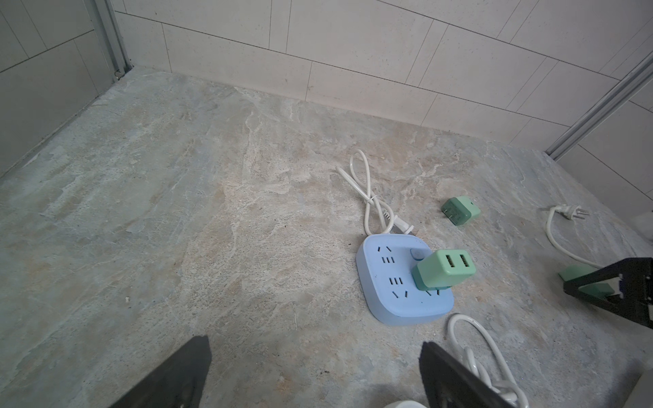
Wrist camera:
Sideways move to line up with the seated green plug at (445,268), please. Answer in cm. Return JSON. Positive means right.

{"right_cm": 12.7}

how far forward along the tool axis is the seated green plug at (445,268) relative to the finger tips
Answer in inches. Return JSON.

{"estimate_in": 4.4}

